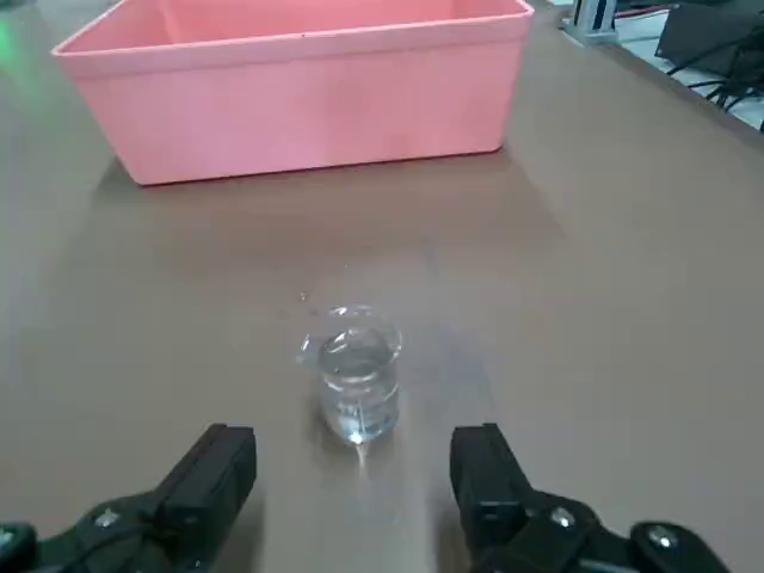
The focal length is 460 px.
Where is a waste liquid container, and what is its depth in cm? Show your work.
Position in the image: (299, 90)
Edge pixels: (80, 92), (512, 92)
Size in pixels = 512 - 80 = 432 px
True size: about 30.1 cm
Distance from the camera = focal length * true size / size in pixels = 460 * 30.1 / 432 = 32.1 cm
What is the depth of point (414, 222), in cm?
31.5
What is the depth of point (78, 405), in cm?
22.2
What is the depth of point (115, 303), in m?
0.27
